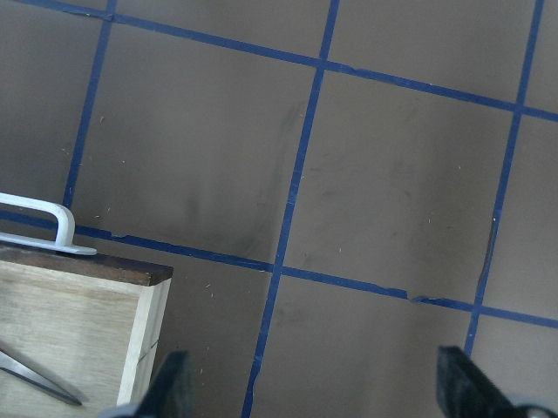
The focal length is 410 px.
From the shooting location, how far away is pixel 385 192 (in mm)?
462

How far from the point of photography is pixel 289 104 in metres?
0.455

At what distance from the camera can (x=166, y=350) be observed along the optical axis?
0.456 meters

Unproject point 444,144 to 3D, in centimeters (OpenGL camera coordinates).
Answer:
(18.8, 7.6, -46.4)

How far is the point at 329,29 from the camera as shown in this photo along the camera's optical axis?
17.93 inches

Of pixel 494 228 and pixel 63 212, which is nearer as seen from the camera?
pixel 63 212

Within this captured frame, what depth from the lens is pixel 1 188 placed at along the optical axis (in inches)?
17.53

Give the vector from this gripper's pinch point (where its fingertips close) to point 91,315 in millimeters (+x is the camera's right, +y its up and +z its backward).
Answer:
(-168, -29, -174)

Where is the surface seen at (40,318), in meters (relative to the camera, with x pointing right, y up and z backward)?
(-0.197, -0.089, -0.332)

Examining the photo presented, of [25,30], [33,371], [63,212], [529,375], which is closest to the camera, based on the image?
[63,212]

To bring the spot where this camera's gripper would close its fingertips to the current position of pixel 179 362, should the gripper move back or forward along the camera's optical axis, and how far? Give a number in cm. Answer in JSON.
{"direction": "back", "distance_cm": 2.6}

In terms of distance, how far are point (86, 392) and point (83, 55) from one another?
1.132 feet

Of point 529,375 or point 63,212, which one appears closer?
point 63,212

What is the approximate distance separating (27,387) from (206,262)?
0.647 feet

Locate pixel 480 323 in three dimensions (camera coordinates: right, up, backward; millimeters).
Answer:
(234, -132, -471)

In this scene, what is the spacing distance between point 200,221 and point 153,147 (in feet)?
0.321

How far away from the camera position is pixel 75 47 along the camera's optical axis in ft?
1.456

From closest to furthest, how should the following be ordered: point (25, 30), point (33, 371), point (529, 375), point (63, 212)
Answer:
point (63, 212) < point (33, 371) < point (25, 30) < point (529, 375)

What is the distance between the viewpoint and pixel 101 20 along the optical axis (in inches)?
17.49

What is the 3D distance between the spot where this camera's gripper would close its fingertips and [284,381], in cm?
33.1

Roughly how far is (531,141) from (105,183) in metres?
0.489

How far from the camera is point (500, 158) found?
18.39 inches

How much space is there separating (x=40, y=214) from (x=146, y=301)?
23.7 cm

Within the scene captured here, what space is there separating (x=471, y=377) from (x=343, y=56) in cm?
40.4

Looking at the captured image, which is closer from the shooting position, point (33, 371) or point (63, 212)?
point (63, 212)

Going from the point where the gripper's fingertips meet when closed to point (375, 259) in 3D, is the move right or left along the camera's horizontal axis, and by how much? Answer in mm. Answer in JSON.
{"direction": "right", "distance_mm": 97}

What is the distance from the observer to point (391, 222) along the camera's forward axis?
0.463 m
